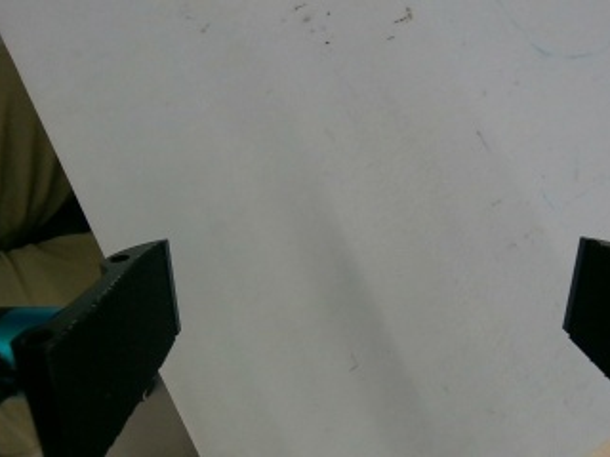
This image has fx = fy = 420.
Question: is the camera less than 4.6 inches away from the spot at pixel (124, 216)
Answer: no

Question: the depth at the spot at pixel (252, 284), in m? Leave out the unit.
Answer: 0.246

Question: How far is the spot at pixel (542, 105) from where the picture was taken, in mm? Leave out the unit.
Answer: 251

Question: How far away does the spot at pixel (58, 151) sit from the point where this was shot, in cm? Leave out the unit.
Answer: 27.1

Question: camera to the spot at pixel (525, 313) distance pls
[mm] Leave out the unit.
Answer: 230

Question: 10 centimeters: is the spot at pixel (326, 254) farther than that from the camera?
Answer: yes

